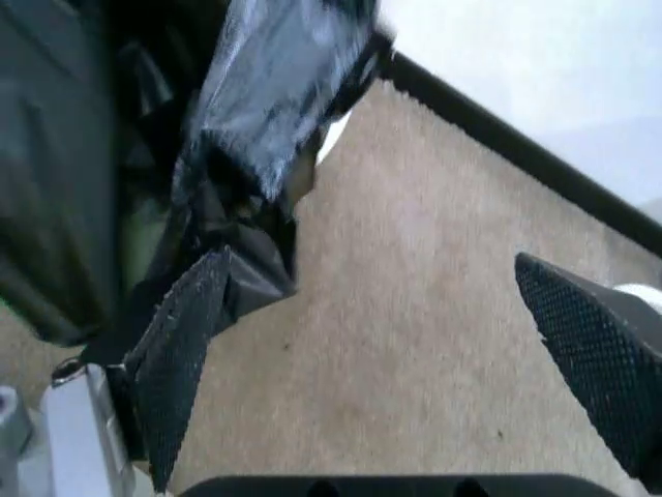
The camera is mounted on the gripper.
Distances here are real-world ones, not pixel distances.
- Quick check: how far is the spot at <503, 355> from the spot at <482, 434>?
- 10.5 centimeters
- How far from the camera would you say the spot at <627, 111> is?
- 55.1 centimeters
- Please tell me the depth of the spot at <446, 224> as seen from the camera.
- 57.2 centimeters
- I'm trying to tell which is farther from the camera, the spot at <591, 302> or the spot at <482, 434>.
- the spot at <482, 434>
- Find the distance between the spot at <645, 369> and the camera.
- 7.1 centimeters
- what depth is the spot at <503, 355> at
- 52.3 centimeters
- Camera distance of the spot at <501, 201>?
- 62.5 centimeters
